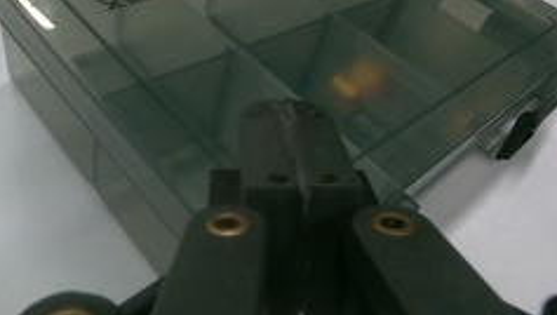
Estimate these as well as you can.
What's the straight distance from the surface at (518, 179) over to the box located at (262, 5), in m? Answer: 0.125 m
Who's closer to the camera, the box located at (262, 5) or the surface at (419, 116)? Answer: the surface at (419, 116)
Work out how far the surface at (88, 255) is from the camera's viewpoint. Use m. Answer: 0.144 m
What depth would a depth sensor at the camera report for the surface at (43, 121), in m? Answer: 0.168 m
